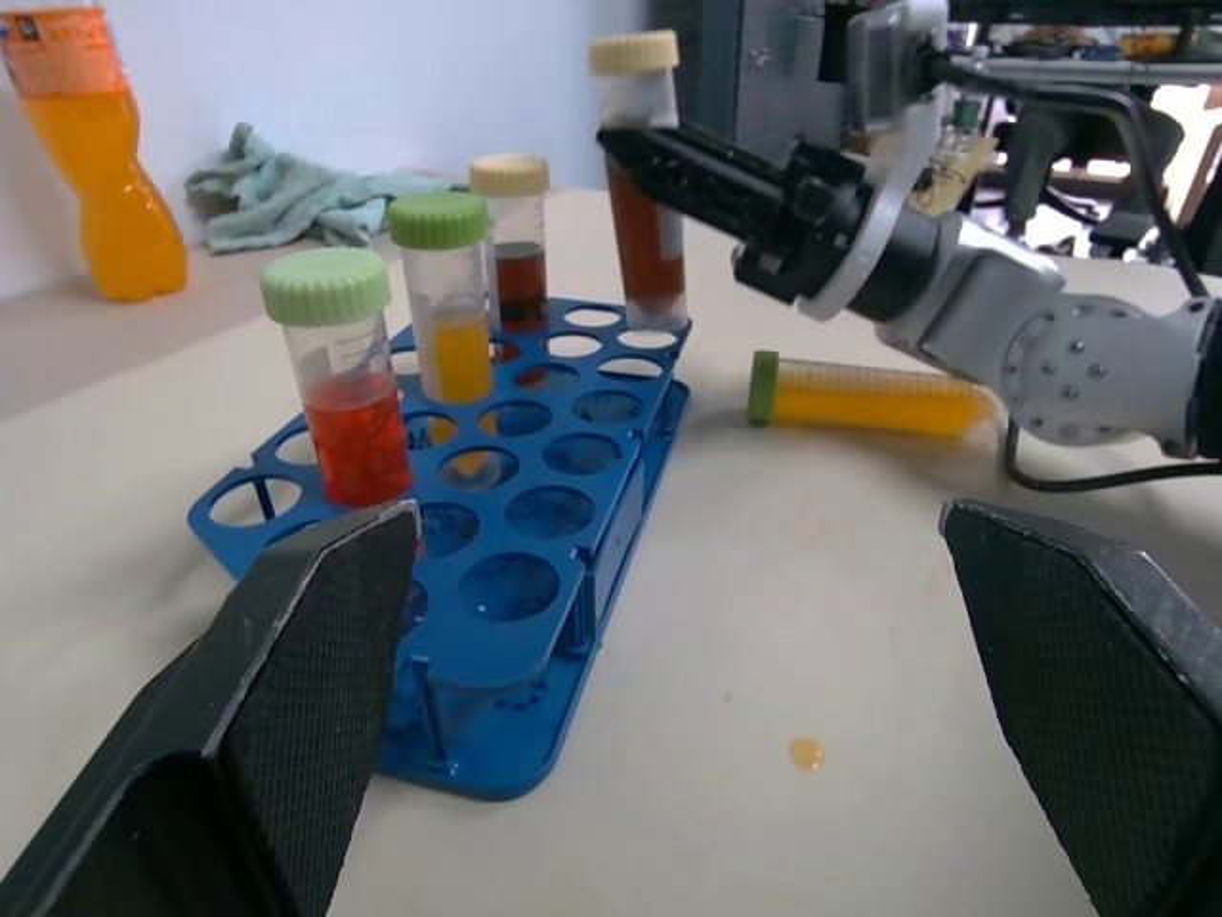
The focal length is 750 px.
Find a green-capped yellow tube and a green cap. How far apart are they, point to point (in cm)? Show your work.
Green-capped yellow tube: at (795, 392), depth ≈ 35.3 cm
Green cap: at (312, 287), depth ≈ 19.6 cm
Offset across the image ≈ 16.6 cm
Depth offset = 35.3 − 19.6 = 15.7 cm
Straight-line distance = √(offset across the image² + depth offset²) = √(16.6² + 15.7²) = 22.8 cm
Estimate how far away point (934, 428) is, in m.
0.346
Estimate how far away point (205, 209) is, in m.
0.631
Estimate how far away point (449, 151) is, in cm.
86.7
